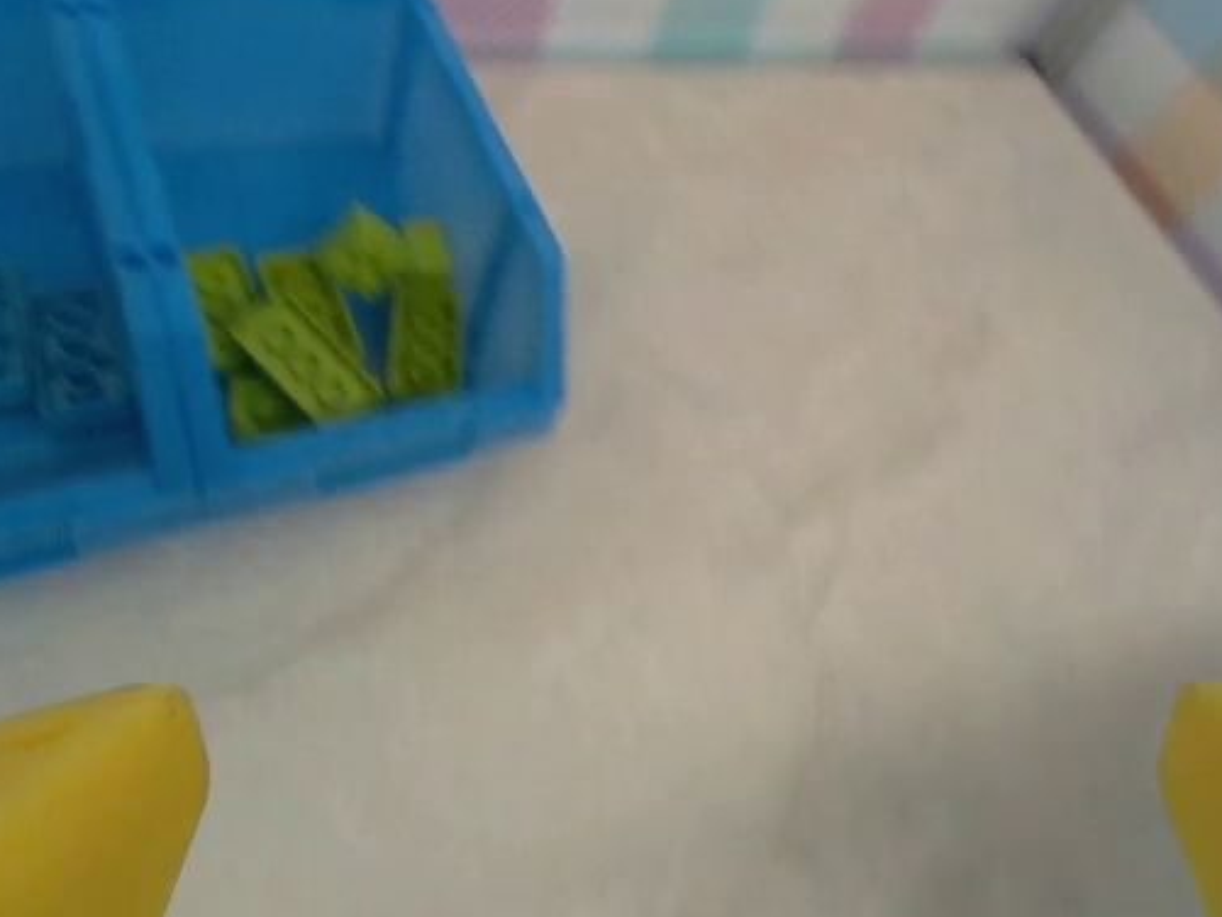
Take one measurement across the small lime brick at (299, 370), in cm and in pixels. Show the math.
True size ≈ 3.2 cm
Edge pixels: (280, 390), (330, 340)
Size in pixels = √((330 - 280)² + (390 - 340)²) = 71 px
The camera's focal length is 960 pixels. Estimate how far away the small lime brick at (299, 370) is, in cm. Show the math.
Distance from the camera = focal length × true size / size in pixels = 960 × 3.2 / 71 = 43.3 cm
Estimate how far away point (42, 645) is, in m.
0.35
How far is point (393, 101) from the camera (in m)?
0.51
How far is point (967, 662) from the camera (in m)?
0.49
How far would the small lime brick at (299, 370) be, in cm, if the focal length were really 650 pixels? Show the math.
Distance from the camera = focal length × true size / size in pixels = 650 × 3.2 / 71 = 29.3 cm
